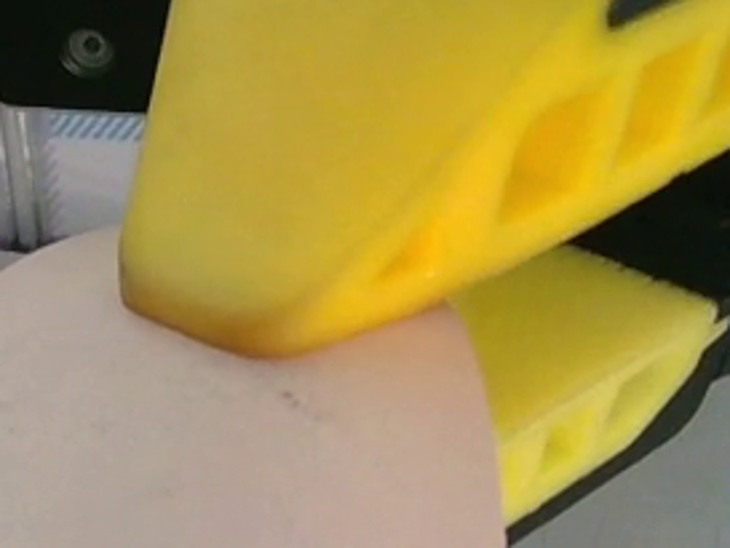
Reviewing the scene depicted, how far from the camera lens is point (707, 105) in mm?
93

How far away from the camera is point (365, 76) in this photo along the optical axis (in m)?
0.073

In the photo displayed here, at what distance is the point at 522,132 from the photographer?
0.074m

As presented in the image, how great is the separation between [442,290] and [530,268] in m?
0.044

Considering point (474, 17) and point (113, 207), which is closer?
point (474, 17)

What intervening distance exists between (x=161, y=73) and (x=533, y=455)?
0.180 ft

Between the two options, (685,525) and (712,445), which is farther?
(712,445)

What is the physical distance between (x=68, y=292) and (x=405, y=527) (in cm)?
3.3

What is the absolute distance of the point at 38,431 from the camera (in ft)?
0.210

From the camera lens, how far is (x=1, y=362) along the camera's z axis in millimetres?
70

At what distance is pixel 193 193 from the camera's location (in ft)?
0.249

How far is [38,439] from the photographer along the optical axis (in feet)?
0.208

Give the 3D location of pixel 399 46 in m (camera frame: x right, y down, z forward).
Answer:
(0.002, -0.016, 0.073)

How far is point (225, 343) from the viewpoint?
0.075 m

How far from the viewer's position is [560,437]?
112 millimetres

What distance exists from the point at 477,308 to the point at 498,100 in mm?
49

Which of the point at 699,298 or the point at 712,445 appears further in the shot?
the point at 712,445

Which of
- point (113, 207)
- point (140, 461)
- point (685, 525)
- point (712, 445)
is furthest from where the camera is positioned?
point (113, 207)

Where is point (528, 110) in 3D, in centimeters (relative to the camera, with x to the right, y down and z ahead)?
(1.1, -1.1, 7.3)

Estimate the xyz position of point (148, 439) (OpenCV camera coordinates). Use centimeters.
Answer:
(-1.3, 1.0, 6.5)

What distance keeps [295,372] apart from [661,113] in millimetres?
37

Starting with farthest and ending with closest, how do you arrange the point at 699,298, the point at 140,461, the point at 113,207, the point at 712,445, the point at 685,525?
the point at 113,207 > the point at 712,445 > the point at 685,525 > the point at 699,298 > the point at 140,461
